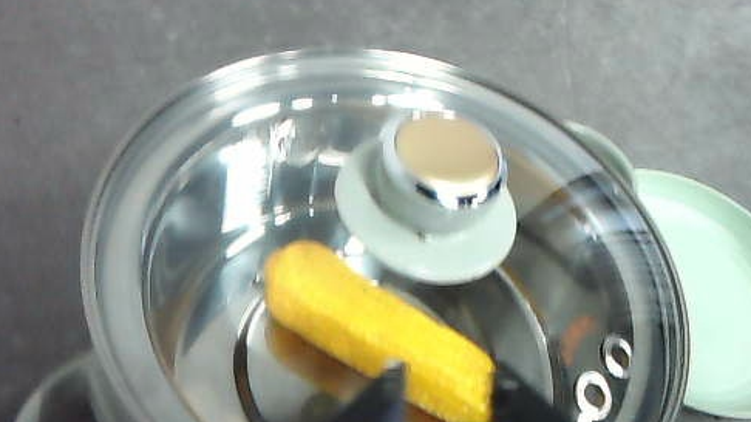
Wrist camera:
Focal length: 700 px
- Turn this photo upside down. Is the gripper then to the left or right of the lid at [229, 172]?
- Left.
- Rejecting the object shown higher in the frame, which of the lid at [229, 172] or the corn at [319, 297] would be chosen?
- The corn.
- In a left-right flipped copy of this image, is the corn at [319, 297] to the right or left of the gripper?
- Right.
